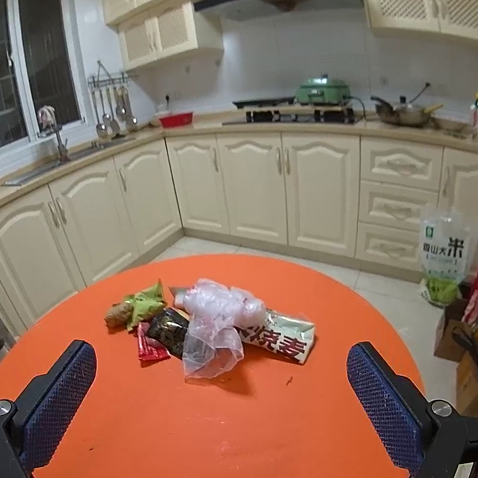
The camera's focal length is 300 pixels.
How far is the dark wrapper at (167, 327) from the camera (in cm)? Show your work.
True span ≈ 5.2 cm
Edge pixels: (163, 346), (172, 307)
Span in pixels = √((172 - 163)² + (346 - 307)²) = 40 px
Distance = focal length × true span / span in pixels = 300 × 5.2 / 40 = 39.0 cm
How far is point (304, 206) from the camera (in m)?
1.540
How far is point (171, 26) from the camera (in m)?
1.588
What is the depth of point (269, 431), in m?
0.251
